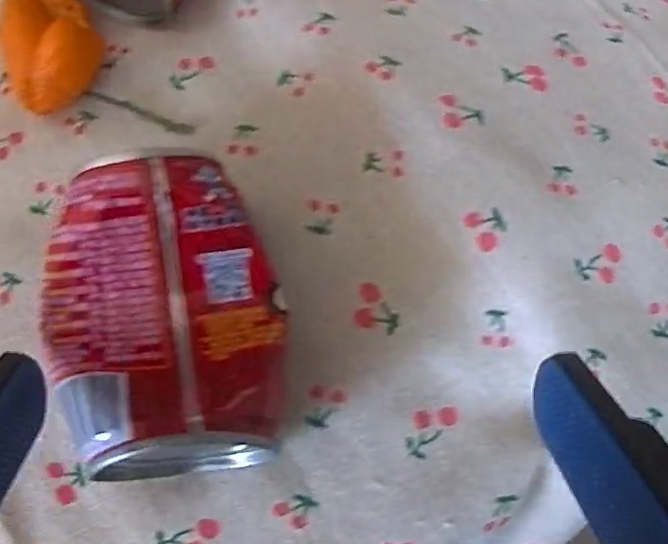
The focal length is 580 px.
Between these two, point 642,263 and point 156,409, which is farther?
point 642,263

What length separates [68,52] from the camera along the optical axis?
16.5cm

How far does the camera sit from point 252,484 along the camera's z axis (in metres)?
0.160

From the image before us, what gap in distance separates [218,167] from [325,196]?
0.151ft

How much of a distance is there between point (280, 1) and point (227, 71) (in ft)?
0.116

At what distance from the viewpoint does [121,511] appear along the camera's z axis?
15.3 centimetres

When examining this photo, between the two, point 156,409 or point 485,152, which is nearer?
point 156,409

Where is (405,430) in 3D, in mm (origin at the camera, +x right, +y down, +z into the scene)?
(22, 48, 170)

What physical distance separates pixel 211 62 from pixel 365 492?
159 mm

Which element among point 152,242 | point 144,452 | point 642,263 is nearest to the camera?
point 144,452

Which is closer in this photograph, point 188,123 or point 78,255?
point 78,255

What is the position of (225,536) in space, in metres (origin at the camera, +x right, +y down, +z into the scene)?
(-0.030, 0.078, 0.155)

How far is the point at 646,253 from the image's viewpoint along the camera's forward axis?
0.179 m

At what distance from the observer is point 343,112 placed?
0.197 meters

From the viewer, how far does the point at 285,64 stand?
20.3 centimetres

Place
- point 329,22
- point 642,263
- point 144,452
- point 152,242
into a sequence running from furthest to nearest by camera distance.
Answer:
1. point 329,22
2. point 642,263
3. point 152,242
4. point 144,452

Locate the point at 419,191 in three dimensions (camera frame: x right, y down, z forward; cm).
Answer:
(2.8, -2.6, 18.9)

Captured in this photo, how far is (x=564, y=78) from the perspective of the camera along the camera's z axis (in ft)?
0.662

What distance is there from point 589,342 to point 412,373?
0.056 metres

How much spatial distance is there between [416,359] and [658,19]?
195 millimetres

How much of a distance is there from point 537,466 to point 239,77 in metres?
0.167

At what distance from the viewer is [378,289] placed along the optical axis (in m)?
0.182

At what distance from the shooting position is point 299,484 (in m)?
0.162
